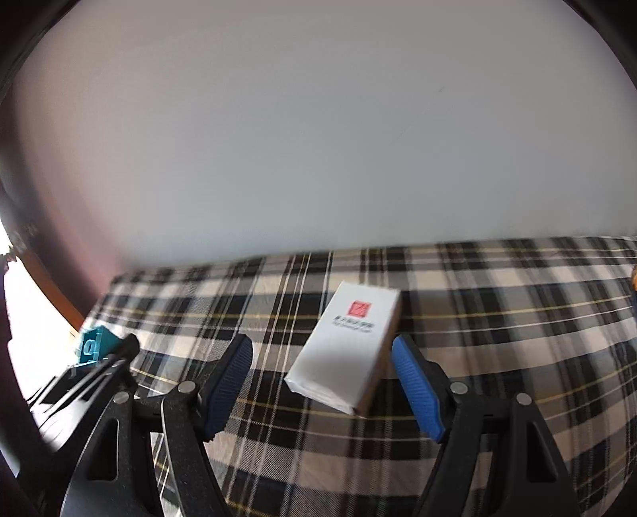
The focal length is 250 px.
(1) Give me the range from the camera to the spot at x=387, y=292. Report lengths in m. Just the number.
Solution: 0.139
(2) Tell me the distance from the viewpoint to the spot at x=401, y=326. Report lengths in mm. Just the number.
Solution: 149
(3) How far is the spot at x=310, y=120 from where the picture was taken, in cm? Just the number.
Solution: 16.2
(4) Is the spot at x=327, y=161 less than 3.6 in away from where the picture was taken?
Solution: no
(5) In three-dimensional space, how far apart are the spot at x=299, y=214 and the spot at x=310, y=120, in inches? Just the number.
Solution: 3.3
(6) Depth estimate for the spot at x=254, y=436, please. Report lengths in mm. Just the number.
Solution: 114
